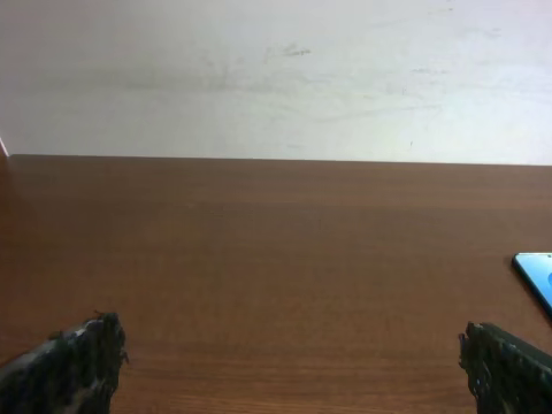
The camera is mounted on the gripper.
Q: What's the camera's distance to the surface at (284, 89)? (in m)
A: Around 0.575 metres.
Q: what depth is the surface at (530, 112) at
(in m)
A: I'd estimate 0.540 metres.
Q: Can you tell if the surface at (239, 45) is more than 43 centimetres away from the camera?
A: Yes
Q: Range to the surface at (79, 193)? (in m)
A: Depth: 0.553 metres.
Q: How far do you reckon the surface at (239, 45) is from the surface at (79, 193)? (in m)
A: Roughly 0.316 metres.
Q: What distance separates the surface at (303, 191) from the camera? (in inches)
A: That's 21.0 inches.
